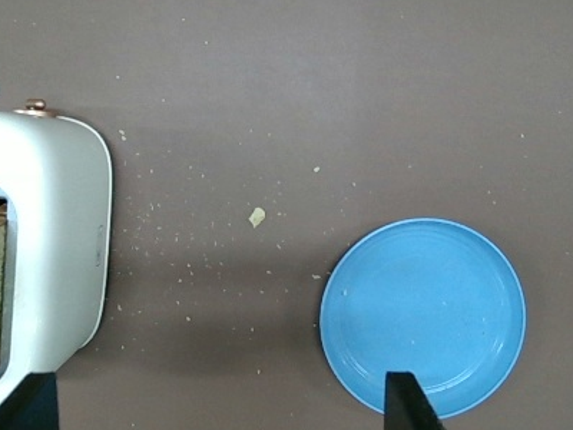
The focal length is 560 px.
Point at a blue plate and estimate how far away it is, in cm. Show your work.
Location: (423, 300)
Edges: (321, 305), (525, 328)
Apparent span = √((525 − 321)² + (328 − 305)²) = 205 px
True span ≈ 19.7 cm
Depth = focal length × true span / apparent span = 560 × 19.7 / 205 = 53.8 cm
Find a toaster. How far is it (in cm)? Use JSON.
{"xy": [39, 161], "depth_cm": 39.4}
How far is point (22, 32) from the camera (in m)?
0.546
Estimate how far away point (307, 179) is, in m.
0.549
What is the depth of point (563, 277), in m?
0.549
